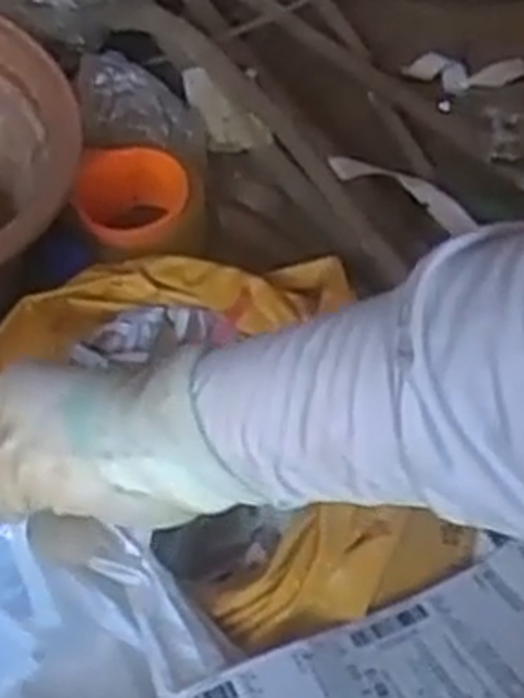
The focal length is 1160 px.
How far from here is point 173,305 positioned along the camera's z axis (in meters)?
0.727

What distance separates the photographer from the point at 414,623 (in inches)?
23.63

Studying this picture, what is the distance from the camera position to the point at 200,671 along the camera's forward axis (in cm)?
53.1

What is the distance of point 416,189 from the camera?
863 millimetres

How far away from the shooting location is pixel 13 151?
0.809 meters

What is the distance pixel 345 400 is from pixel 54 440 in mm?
110

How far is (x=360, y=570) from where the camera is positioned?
1.946 feet

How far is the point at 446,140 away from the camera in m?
0.878

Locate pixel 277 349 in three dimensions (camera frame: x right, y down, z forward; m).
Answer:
(0.005, 0.000, 0.386)

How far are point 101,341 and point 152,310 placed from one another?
1.54 inches

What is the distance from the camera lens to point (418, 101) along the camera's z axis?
0.898 m

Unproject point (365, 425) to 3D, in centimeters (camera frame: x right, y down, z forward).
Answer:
(3.2, 2.4, 37.4)

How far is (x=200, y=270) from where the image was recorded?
714 millimetres

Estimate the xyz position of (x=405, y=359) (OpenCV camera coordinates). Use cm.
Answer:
(4.3, 0.3, 35.8)

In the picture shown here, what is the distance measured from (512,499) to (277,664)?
0.754 feet
